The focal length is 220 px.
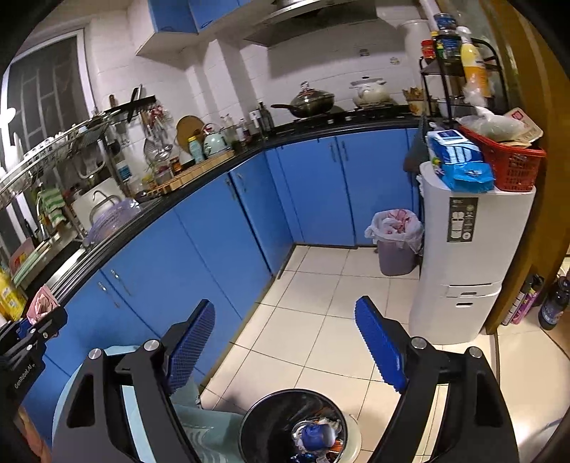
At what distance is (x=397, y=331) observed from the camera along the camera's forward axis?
0.084 metres

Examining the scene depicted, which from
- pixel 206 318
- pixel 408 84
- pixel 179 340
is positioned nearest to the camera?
pixel 179 340

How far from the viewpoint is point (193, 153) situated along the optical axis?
54.36 inches

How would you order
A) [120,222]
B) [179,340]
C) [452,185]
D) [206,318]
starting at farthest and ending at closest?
[120,222]
[452,185]
[206,318]
[179,340]

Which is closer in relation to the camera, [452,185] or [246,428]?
[246,428]

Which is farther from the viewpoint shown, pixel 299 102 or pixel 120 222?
pixel 299 102

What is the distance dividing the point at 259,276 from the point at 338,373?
71.0 centimetres

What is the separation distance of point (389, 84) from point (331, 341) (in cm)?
163.6

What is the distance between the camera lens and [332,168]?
3.778ft

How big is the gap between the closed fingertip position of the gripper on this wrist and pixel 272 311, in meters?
1.124

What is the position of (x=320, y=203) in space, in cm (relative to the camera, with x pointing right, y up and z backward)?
(22.0, 24.1, -133.0)

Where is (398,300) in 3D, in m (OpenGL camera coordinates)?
(0.580, -0.300, -0.988)

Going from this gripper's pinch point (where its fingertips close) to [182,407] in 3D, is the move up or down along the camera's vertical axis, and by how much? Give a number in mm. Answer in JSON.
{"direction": "down", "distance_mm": 286}

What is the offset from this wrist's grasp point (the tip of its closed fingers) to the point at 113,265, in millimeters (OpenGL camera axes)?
(-559, -41, -424)

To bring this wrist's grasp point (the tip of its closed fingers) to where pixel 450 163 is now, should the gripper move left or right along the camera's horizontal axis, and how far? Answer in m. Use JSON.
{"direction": "right", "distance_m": 0.369}

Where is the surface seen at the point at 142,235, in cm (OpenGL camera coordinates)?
(-49.9, 2.2, -65.2)

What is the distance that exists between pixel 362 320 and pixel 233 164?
1073mm

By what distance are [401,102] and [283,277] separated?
1479 mm

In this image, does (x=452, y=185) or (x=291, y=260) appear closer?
(x=452, y=185)

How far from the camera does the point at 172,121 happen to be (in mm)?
1208

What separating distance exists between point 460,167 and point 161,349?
0.545 metres

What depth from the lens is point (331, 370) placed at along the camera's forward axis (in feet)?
2.648

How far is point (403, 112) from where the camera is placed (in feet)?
3.487

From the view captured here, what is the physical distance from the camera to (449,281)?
53.2cm

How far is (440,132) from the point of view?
1.421ft

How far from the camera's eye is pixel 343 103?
1.331 m

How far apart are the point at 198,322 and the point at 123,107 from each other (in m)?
1.470
